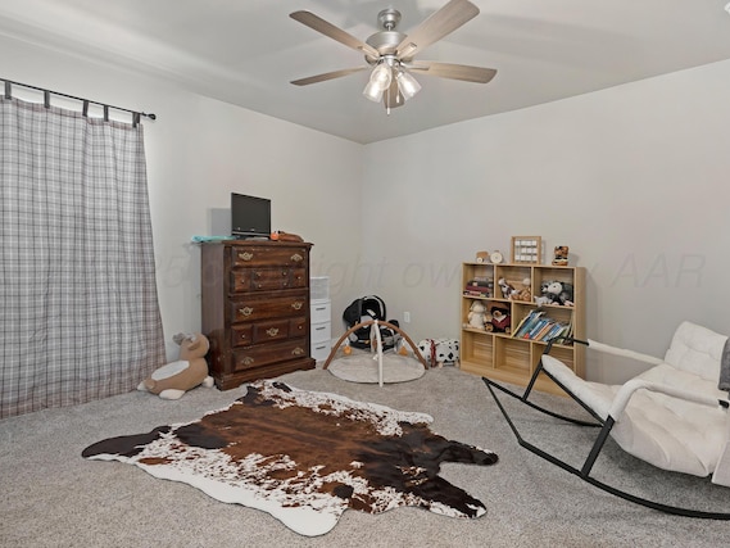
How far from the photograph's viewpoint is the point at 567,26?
245 cm

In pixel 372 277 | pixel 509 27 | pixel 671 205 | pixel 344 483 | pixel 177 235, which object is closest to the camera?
pixel 344 483

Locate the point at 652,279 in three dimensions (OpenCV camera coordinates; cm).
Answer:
(234, 4, 322)

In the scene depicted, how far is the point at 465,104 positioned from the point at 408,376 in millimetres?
2614

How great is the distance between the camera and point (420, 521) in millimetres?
1745

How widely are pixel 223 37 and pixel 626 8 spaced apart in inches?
97.0

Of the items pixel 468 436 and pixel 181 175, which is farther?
pixel 181 175

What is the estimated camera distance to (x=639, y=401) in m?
2.28

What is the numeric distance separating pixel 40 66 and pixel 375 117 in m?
2.72

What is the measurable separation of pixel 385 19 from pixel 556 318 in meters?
2.80

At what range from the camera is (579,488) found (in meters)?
1.97

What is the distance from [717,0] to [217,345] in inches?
160

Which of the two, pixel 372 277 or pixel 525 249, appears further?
pixel 372 277

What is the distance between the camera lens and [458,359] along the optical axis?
4.17 metres

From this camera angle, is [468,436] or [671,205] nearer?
[468,436]

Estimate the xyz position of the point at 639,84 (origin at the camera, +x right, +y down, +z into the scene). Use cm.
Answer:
(222, -154, 321)

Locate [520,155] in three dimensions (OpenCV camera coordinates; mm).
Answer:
(1529, -1160, 3931)

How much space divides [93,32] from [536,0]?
2.80 m

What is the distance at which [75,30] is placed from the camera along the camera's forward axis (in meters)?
2.71

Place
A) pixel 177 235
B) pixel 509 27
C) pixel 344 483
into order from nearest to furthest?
pixel 344 483 → pixel 509 27 → pixel 177 235

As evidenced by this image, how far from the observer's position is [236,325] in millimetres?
3507

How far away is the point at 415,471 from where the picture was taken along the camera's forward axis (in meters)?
2.13

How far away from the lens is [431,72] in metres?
2.36
